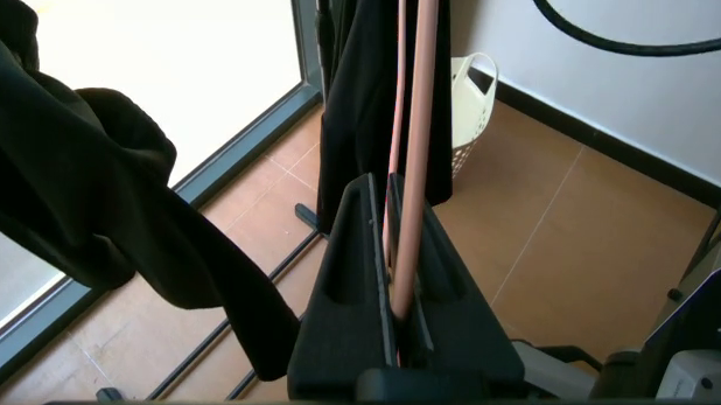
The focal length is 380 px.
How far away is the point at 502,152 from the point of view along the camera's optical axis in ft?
4.755

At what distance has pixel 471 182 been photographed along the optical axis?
4.528 feet

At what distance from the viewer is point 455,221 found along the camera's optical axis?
4.258 feet

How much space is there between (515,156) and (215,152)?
3.693 ft

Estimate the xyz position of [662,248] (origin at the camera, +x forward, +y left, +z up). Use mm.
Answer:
(1241, -979, -148)

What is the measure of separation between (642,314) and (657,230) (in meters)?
0.319

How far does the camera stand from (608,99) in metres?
1.270

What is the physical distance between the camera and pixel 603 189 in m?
1.361

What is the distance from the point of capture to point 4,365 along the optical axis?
1.057m

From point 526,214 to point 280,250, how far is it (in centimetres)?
84.3

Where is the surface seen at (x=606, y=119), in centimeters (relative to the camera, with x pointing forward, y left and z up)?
(132.3, -84.9, 28.7)

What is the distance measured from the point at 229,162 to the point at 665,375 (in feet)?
4.371

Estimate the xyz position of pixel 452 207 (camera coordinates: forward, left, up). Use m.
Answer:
(1.330, -0.317, -0.015)

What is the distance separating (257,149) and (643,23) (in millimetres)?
1266

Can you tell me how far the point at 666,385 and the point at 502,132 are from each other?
4.268 feet

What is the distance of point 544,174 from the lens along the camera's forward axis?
4.581ft

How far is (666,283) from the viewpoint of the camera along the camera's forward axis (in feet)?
3.873

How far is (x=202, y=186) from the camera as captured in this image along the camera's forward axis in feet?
4.379
